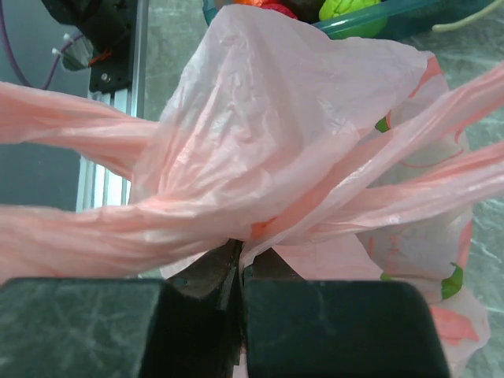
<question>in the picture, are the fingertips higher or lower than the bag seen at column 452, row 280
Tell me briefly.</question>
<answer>In the picture, the fingertips appear higher than the bag seen at column 452, row 280.</answer>
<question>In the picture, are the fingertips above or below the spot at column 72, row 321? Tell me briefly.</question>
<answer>The fingertips appear above the spot at column 72, row 321 in the picture.</answer>
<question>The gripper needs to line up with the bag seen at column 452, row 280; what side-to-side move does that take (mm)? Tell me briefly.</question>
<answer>From here, 131 mm to the right.</answer>
